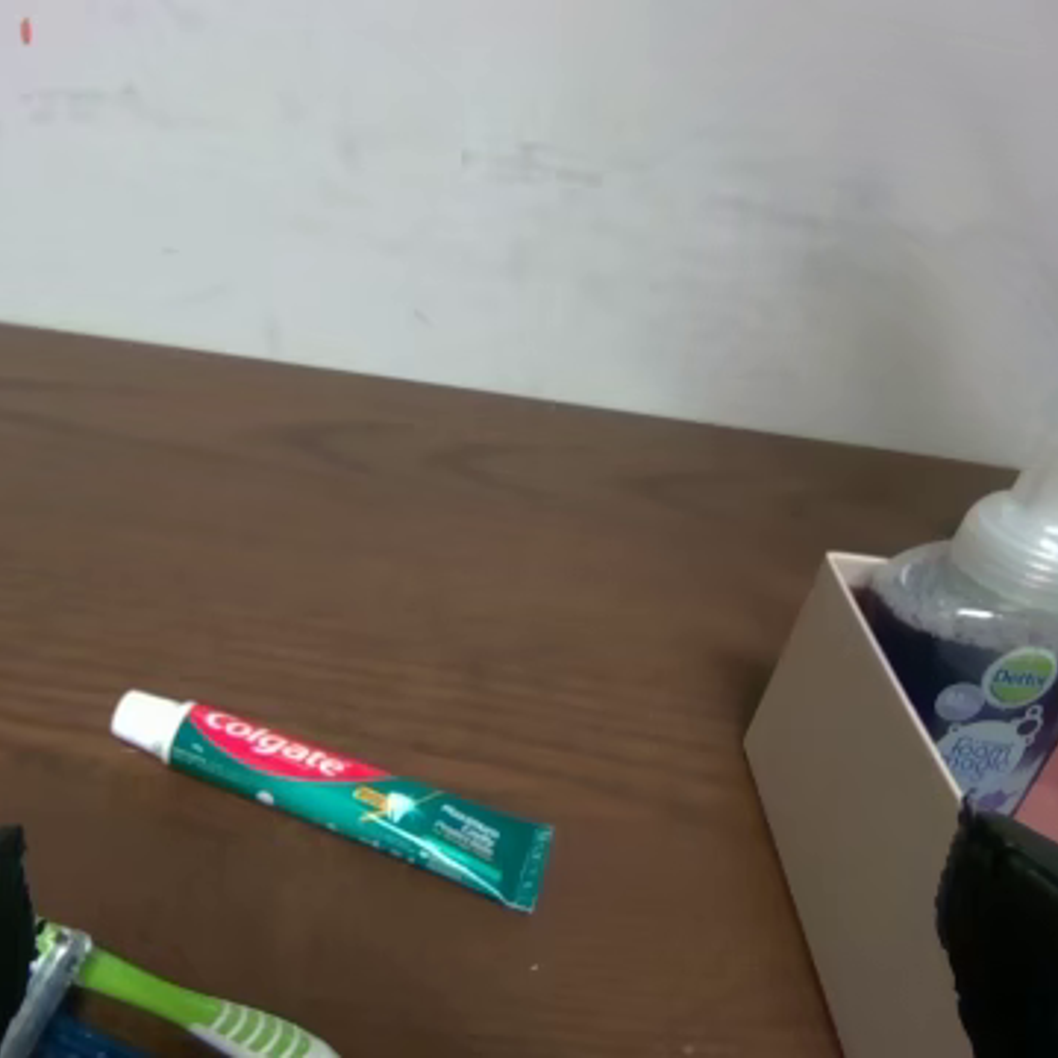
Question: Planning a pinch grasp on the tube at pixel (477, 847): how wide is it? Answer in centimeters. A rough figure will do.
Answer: 2

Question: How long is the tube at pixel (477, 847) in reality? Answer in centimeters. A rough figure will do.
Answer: 15

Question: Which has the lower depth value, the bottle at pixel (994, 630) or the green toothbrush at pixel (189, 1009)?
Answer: green toothbrush

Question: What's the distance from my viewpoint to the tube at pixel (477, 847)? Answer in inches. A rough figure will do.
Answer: 12

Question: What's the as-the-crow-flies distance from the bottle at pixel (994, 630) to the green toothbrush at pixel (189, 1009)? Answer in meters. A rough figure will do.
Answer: 0.25

